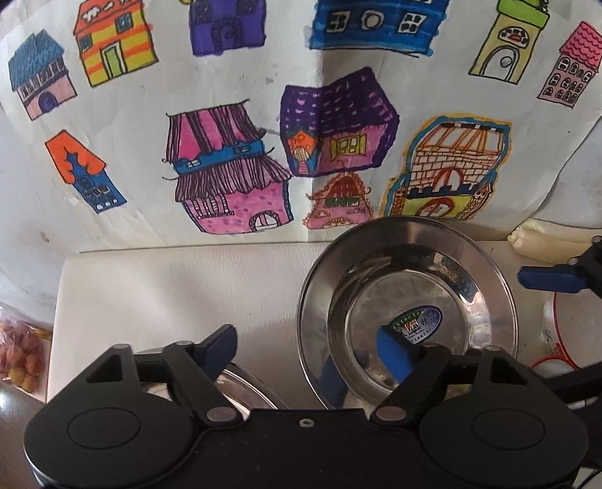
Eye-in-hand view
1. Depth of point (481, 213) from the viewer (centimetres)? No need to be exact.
19
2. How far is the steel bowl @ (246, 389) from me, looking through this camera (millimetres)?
140
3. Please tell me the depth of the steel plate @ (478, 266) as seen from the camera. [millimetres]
183
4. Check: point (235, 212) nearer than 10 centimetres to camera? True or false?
False
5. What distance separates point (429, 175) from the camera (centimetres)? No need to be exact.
17
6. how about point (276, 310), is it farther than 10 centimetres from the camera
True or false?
True
